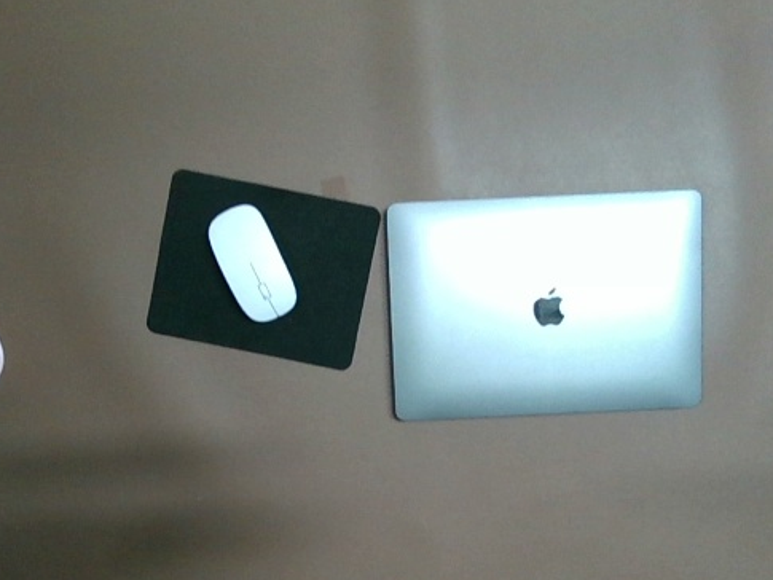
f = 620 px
[request] How wide is the silver-grey laptop from the gripper's point of view? In inches, please.
[reply] I'd estimate 8.1 in.
